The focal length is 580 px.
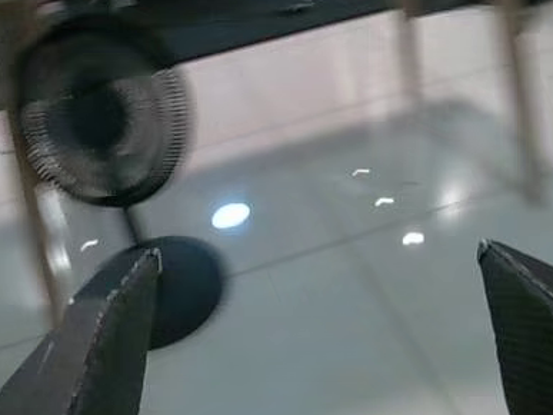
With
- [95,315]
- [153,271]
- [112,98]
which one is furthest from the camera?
[112,98]

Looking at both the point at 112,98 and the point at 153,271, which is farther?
the point at 112,98

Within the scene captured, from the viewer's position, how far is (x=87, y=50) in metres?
0.894

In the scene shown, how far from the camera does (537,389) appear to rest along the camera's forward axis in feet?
0.281

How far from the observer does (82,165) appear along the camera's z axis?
2.938 feet

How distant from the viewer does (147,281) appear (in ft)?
0.331

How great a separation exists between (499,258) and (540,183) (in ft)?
3.941

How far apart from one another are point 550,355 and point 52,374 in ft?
0.220

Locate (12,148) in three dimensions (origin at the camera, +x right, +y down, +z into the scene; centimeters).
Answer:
(-38.9, -8.8, 85.1)

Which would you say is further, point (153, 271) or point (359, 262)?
point (359, 262)

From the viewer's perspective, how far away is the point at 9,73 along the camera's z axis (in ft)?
2.709

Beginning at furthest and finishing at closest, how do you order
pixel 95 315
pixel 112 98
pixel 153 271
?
pixel 112 98
pixel 153 271
pixel 95 315

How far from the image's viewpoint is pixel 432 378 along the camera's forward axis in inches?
36.94

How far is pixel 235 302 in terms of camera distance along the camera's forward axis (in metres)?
1.131

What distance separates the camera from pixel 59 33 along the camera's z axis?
870 millimetres

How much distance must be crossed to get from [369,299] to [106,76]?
0.603 m

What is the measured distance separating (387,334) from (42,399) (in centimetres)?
98.8

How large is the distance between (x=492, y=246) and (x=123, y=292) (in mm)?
69

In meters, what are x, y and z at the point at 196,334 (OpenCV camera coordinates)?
(-0.148, 0.232, 1.083)

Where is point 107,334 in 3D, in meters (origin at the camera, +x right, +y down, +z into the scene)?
(-0.023, 0.017, 0.080)

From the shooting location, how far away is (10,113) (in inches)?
32.86

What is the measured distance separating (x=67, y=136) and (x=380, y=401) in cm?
63.4
